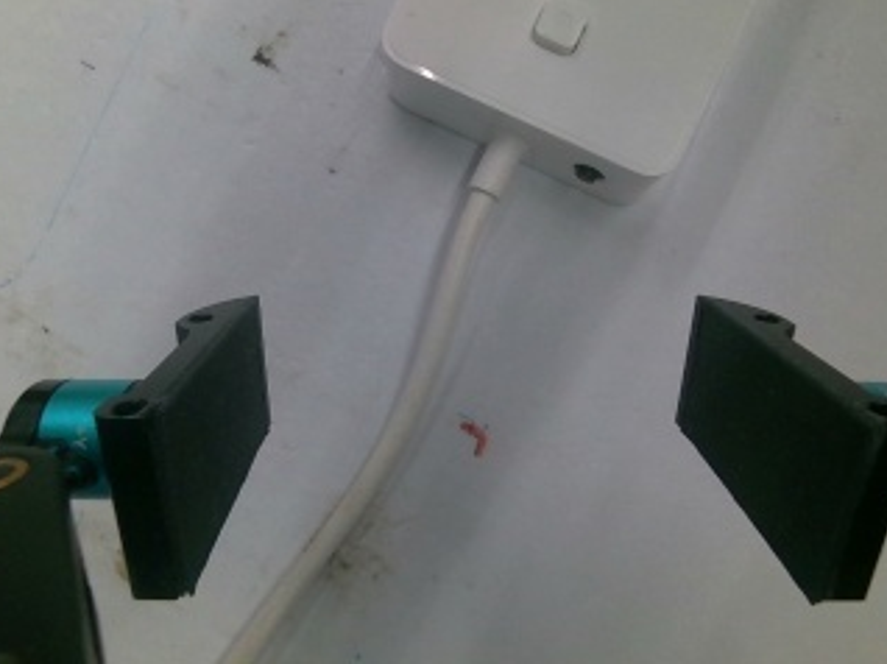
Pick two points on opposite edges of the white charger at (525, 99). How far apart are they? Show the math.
Physical size ≈ 8.6 cm
Edge pixels: (394, 99), (707, 99)
Size in the image = 707 − 394 = 313 px
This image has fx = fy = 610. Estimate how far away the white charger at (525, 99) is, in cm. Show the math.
Distance = focal length × physical size / size in the image = 610 × 8.6 / 313 = 16.8 cm
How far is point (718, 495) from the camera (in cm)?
18.0
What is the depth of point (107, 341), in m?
0.191
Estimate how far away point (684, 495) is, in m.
0.181
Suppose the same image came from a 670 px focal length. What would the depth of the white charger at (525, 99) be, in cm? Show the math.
Distance = focal length × physical size / size in the image = 670 × 8.6 / 313 = 18.4 cm
